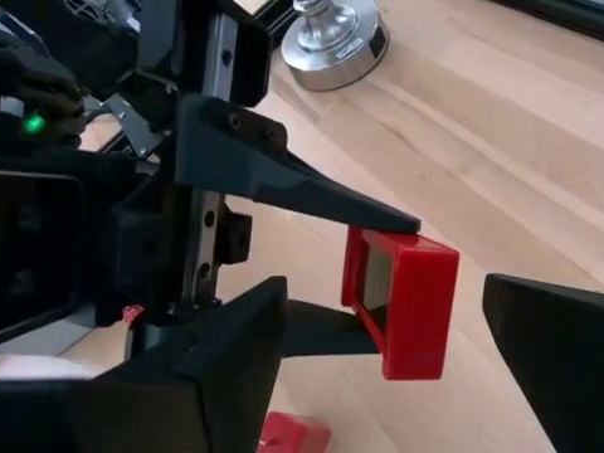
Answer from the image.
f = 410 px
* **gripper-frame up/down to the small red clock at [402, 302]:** 0.1cm down
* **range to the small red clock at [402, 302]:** 10.7cm
